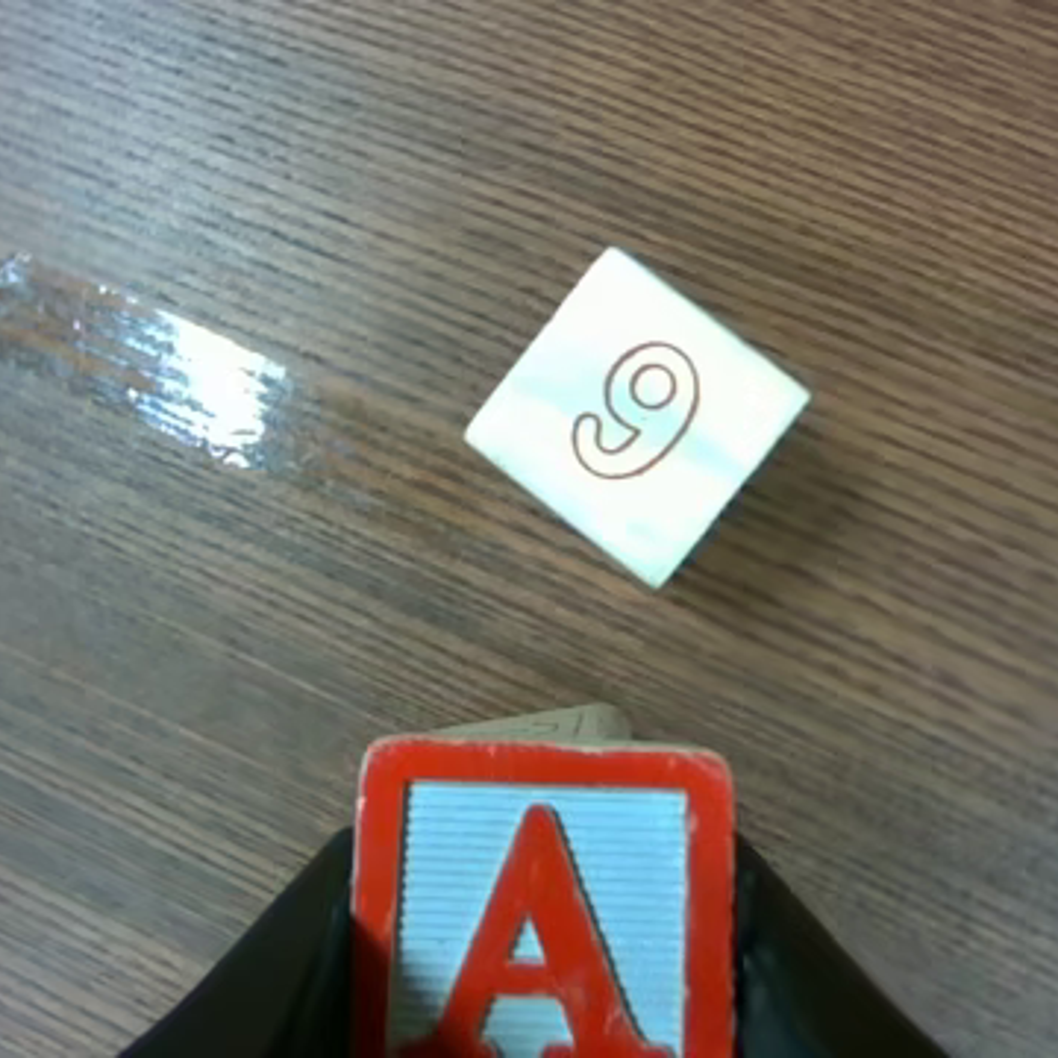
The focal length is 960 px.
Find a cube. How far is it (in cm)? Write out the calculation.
Position in the image: (636, 412)
Opposite edges: (538, 338), (734, 493)
Span in the image = sqrt((734 - 538)^2 + (493 - 338)^2) = 250 px
Physical span ≈ 2.9 cm
Depth = focal length * physical span / span in the image = 960 * 2.9 / 250 = 11.1 cm
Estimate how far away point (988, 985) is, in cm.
13.7
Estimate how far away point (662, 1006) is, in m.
0.072
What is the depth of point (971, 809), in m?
0.137
